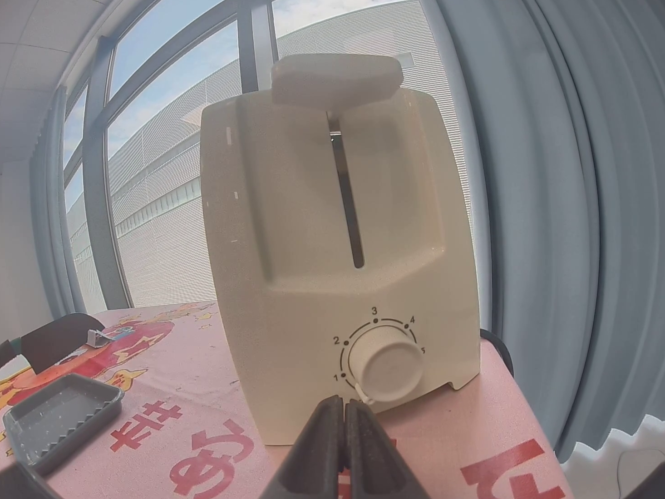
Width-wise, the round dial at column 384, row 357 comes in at 29 mm.
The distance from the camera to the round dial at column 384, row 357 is 87 mm.
